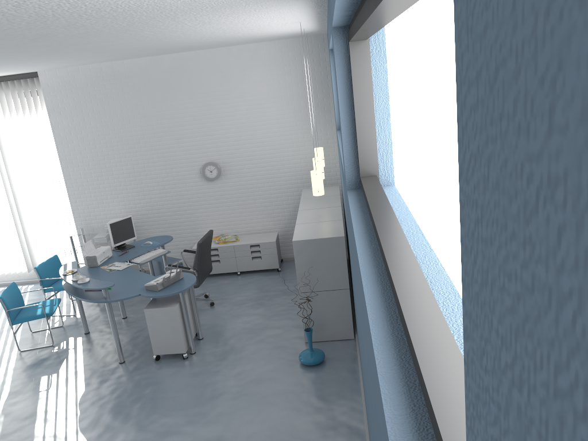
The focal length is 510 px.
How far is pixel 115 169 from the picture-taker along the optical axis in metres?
7.63

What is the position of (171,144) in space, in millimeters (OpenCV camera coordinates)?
(-1799, -1116, 7472)

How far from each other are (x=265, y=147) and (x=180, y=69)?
160cm

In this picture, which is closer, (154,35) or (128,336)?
(154,35)

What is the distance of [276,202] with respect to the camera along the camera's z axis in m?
7.63

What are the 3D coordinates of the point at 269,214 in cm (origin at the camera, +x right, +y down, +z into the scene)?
(-37, -9, 768)

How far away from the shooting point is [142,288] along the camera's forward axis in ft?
17.7

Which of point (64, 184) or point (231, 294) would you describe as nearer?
point (231, 294)

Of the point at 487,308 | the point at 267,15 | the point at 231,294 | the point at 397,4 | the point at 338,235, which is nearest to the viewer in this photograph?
the point at 487,308

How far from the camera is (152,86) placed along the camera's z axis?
7.25 meters

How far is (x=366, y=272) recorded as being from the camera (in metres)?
1.89

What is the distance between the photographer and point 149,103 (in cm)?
732

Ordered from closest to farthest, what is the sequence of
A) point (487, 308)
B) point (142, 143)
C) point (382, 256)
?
point (487, 308) → point (382, 256) → point (142, 143)

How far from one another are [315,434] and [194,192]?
178 inches

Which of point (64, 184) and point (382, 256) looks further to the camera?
point (64, 184)

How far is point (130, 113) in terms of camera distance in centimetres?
738

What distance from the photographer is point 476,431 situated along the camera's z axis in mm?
241

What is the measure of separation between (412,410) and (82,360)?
5284 millimetres

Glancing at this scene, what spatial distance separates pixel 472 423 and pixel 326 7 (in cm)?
414

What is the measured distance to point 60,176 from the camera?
25.5 ft

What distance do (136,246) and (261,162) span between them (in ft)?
6.96

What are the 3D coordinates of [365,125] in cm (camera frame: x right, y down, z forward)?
(42, -56, 300)

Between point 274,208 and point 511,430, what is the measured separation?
24.5ft
